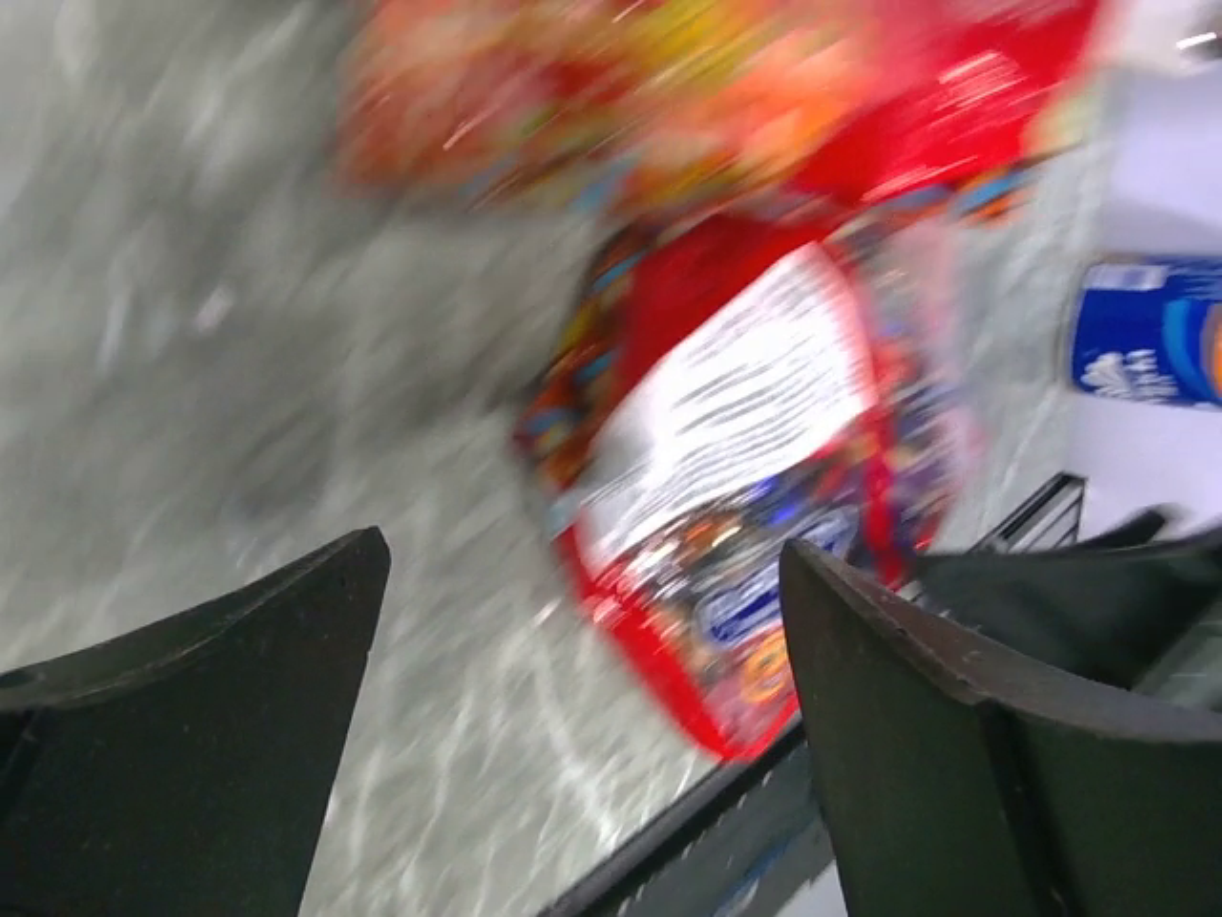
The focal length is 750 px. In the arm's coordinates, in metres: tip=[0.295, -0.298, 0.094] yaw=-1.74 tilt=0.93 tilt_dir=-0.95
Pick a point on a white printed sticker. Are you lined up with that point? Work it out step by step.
White printed sticker: at (760, 386)
Going straight down, the gripper lands at: (389, 469)
Gap right in the picture ~ 0.086 m
Gap up in the picture ~ 0.022 m
Picture right, in the arm's axes = (cos(yaw), sin(yaw)) = (cos(-1.74), sin(-1.74)) = (-0.168, -0.986)
Picture up, in the arm's axes = (-sin(yaw), cos(yaw)) = (0.986, -0.168)
Move = gap right * picture right + gap up * picture up = 0.086 * (-0.168, -0.986) + 0.022 * (0.986, -0.168) = (0.007, -0.088) m
New position = tip + move = (0.295, -0.298) + (0.007, -0.088) = (0.302, -0.386) m
Length of the move = sqrt(0.007**2 + (-0.088)**2) = 0.088 m
Lined up (within 0.02 m)? 0.088 >= 0.02, so no
